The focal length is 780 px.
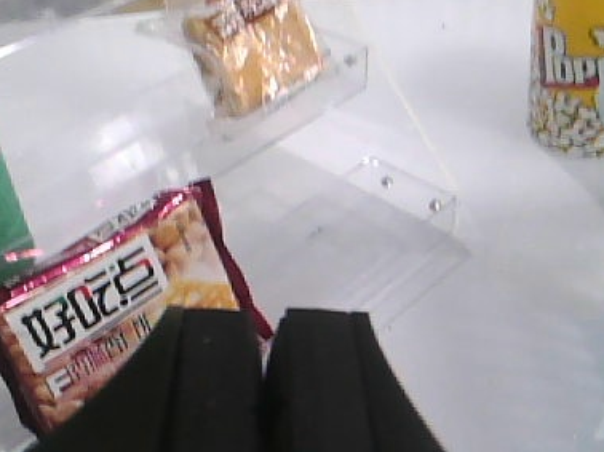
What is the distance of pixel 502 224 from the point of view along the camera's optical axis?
0.571 m

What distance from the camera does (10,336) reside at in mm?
361

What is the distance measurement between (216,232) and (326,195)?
0.628 ft

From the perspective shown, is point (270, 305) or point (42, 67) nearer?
point (270, 305)

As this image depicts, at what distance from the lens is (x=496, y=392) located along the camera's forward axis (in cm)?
46.2

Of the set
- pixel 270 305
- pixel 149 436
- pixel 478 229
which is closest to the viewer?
pixel 149 436

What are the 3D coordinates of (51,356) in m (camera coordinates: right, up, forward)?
(-0.120, -0.062, 0.374)

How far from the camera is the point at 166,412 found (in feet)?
0.290

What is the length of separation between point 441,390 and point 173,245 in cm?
18.0

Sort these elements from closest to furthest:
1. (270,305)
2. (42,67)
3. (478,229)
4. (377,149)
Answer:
(270,305), (478,229), (377,149), (42,67)

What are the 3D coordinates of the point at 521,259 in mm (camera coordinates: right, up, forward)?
(149, -22, 542)

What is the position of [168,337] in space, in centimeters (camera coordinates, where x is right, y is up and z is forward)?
(-1.8, -1.5, 10.6)

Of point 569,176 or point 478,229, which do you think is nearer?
point 478,229

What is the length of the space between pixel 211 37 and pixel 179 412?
15.72 inches

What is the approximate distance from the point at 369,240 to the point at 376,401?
0.474 m

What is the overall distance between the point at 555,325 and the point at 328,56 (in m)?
0.223

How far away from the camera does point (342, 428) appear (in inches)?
3.44

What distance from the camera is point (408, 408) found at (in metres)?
0.094

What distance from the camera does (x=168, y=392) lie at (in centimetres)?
9.2

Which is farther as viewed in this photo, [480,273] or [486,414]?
[480,273]

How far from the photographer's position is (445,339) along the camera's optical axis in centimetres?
49.3

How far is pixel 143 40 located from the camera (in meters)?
0.844

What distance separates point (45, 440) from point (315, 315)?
0.044 meters
